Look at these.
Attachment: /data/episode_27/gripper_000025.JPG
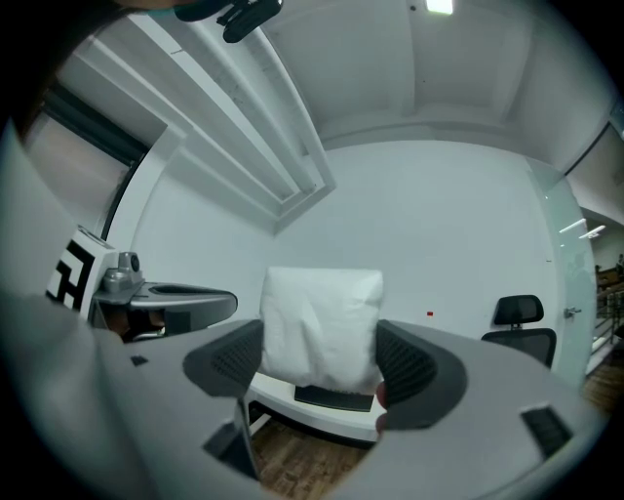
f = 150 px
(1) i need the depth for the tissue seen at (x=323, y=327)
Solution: 8.7 centimetres.
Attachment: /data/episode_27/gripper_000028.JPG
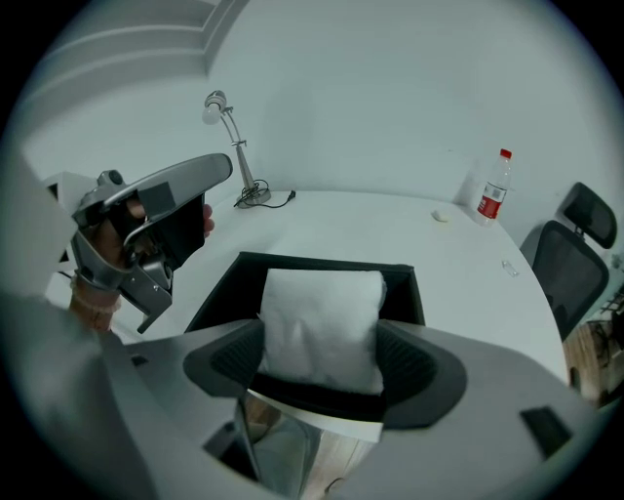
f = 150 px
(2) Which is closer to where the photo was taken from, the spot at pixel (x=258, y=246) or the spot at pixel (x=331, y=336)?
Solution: The spot at pixel (x=331, y=336).
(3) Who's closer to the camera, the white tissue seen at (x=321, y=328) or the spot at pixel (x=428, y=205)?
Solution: The white tissue seen at (x=321, y=328).
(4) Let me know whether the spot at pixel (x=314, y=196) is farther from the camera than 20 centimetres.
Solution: Yes.
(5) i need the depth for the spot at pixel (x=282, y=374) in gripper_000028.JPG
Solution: 7.5 centimetres.
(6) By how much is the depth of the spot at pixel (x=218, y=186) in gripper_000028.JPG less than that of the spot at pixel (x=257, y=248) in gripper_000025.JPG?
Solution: 42.8 centimetres.
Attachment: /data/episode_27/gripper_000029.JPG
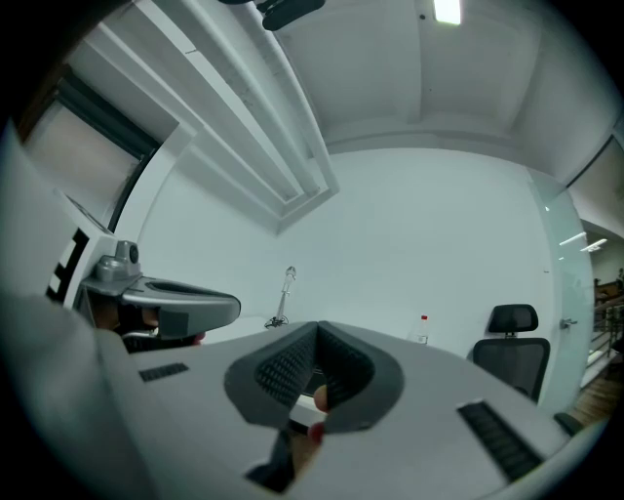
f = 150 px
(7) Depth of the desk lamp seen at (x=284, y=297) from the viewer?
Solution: 92.2 centimetres.
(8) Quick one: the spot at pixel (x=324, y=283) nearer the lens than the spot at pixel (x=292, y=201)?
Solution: Yes.
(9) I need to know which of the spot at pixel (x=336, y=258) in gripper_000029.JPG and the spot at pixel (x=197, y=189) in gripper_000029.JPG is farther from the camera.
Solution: The spot at pixel (x=336, y=258) in gripper_000029.JPG.
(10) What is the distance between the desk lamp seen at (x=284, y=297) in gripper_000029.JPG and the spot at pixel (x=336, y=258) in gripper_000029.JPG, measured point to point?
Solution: 45.1 centimetres.
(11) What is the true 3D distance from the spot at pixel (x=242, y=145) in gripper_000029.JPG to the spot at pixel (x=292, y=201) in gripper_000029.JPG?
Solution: 66.8 centimetres.
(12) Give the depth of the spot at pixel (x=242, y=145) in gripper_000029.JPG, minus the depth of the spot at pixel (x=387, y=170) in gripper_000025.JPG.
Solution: -17.1 centimetres.
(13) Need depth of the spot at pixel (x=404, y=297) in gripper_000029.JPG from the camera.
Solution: 79.0 centimetres.
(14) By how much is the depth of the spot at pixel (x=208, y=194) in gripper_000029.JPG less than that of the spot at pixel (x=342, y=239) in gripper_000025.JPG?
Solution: 29.1 centimetres.
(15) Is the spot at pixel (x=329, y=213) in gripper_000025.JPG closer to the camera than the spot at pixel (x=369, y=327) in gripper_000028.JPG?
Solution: No.
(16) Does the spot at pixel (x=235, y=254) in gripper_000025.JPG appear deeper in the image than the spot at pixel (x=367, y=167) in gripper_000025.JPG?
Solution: No.
